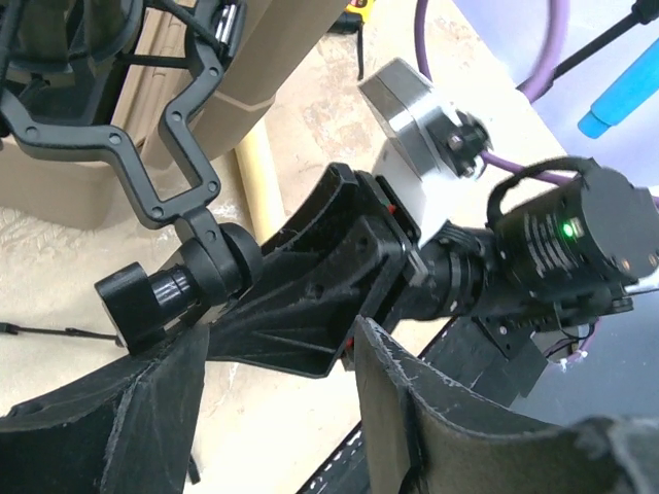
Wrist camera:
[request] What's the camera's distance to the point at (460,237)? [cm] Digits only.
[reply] 25.2
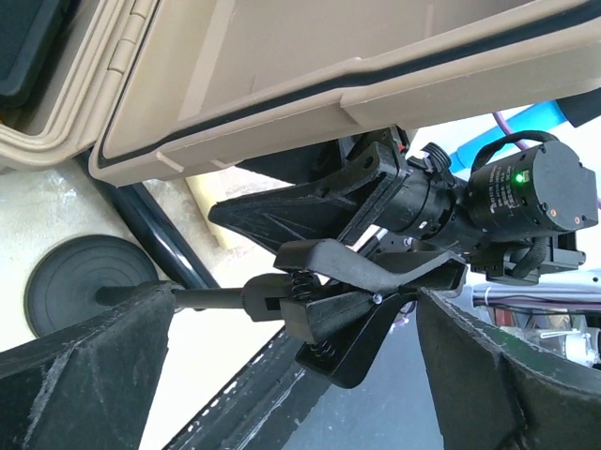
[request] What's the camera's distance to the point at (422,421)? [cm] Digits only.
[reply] 69.9
